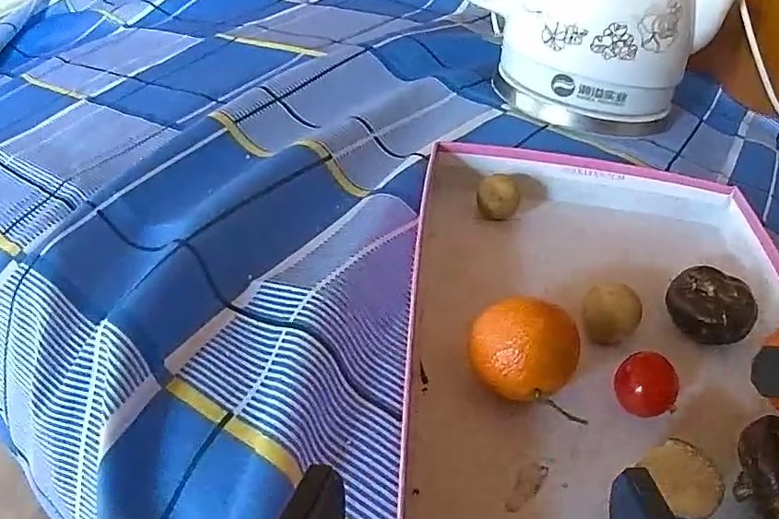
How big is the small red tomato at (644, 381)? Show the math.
Physical size ≈ 2.6 cm
Endpoints: (631, 355), (661, 414)
Size in pixels = √((661 - 631)² + (414 - 355)²) = 66 px
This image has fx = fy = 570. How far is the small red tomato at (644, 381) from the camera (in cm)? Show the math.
Depth = focal length × physical size / size in pixels = 570 × 2.6 / 66 = 22.5 cm
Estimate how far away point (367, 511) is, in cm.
18.4
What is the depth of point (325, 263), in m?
0.251
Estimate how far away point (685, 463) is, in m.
0.180
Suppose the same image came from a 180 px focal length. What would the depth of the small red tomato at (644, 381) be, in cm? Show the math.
Depth = focal length × physical size / size in pixels = 180 × 2.6 / 66 = 7.1 cm
